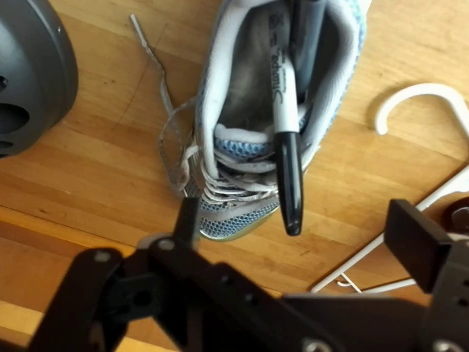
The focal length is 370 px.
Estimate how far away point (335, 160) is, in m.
0.325
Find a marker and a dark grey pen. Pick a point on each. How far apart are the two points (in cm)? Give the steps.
Marker: pixel (283, 75), depth ≈ 17.3 cm
Dark grey pen: pixel (306, 33), depth ≈ 15.4 cm
Gap in the image plane ≈ 1.4 cm
Depth gap = 17.3 - 15.4 = 1.9 cm
Distance = sqrt(gap in the image plane^2 + depth gap^2) = sqrt(1.4^2 + 1.9^2) = 2.4 cm
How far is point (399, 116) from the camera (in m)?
0.286
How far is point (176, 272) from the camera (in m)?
0.101
